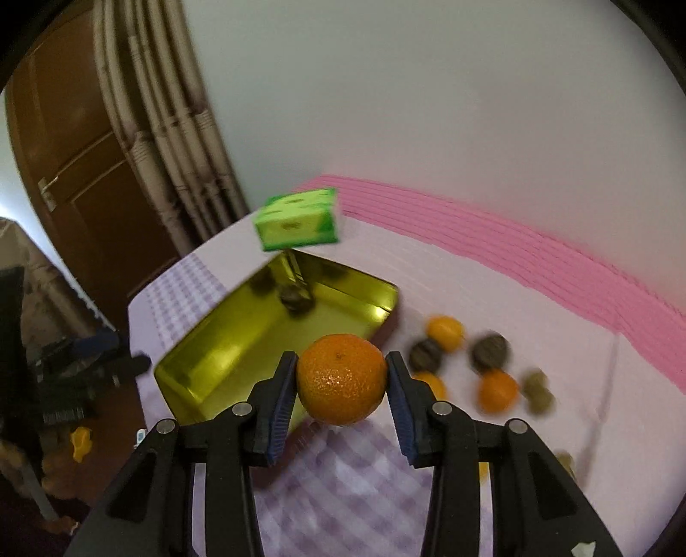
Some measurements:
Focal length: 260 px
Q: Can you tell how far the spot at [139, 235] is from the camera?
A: 103.9 centimeters
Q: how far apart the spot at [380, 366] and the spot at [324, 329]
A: 18.9 centimeters
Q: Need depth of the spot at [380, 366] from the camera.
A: 11.0 centimeters
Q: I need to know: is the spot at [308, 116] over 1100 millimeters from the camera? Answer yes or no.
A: no
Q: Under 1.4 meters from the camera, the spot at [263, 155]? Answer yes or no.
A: yes
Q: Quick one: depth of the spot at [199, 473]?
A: 18.7 centimeters
